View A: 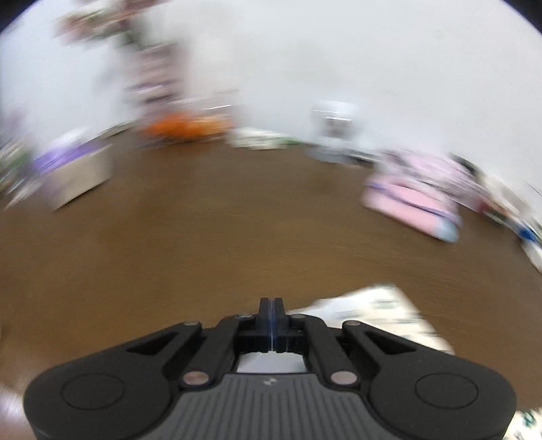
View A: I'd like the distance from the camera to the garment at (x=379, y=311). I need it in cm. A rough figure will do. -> 19 cm
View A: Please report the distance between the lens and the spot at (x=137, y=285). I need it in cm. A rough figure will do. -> 23 cm
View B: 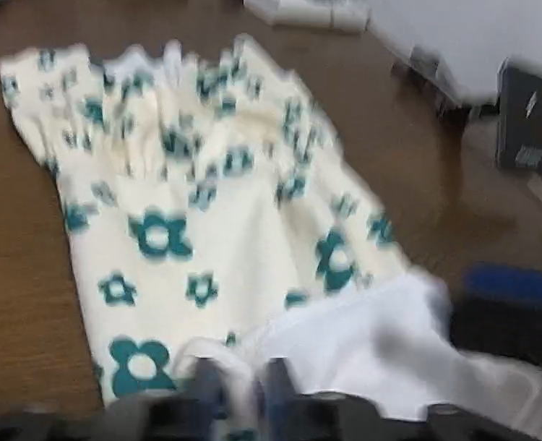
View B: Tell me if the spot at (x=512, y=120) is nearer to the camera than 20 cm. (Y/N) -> N
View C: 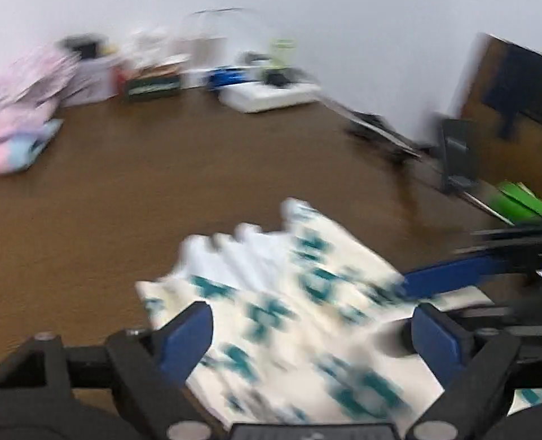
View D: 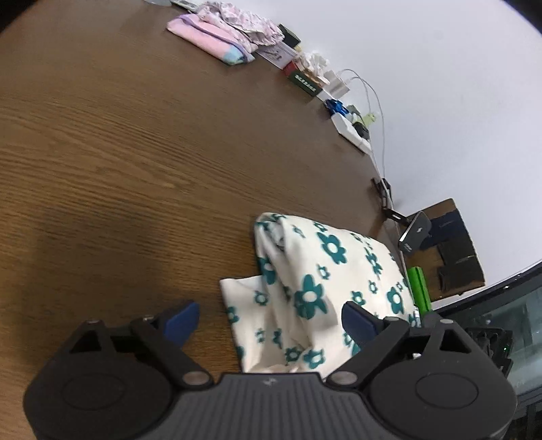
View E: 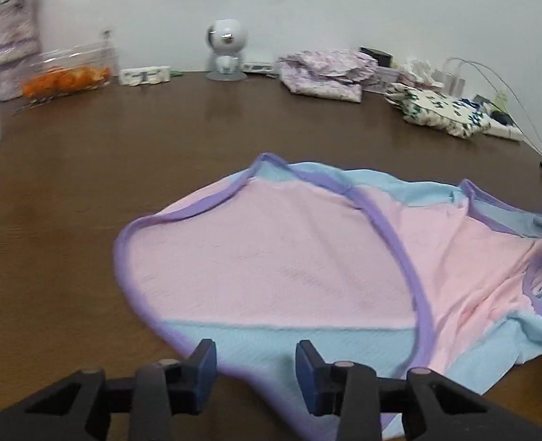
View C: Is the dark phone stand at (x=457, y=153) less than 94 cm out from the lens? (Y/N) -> Y
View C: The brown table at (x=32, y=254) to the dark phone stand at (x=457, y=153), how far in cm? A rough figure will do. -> 42 cm
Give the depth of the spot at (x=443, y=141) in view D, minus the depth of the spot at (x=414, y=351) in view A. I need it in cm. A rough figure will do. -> 70 cm
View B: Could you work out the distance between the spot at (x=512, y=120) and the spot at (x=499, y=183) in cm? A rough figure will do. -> 6 cm
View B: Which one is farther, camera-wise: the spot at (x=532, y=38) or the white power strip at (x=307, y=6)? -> The spot at (x=532, y=38)
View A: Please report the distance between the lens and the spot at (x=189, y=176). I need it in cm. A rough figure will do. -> 39 cm
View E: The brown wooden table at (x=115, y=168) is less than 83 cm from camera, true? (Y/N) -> Y
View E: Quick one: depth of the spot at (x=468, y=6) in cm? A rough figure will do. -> 65 cm
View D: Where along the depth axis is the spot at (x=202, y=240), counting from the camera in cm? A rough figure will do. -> 19 cm
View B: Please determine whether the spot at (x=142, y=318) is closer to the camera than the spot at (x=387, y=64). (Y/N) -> Y
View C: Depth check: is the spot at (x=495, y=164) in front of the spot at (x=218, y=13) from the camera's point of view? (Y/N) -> N
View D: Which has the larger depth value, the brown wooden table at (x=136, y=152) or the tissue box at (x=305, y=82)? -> The tissue box
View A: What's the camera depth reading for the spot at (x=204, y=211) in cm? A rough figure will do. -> 32 cm
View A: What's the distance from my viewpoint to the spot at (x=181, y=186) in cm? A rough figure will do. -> 37 cm
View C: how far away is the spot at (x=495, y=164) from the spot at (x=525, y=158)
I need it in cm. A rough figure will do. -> 7 cm
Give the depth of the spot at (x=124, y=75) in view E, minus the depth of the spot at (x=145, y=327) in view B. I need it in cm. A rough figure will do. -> 42 cm
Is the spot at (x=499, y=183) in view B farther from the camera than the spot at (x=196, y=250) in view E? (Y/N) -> Y
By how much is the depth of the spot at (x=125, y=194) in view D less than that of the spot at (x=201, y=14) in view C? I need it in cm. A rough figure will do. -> 51 cm
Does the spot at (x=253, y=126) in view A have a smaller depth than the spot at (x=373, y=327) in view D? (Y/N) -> N
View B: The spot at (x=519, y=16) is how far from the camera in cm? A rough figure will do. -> 97 cm
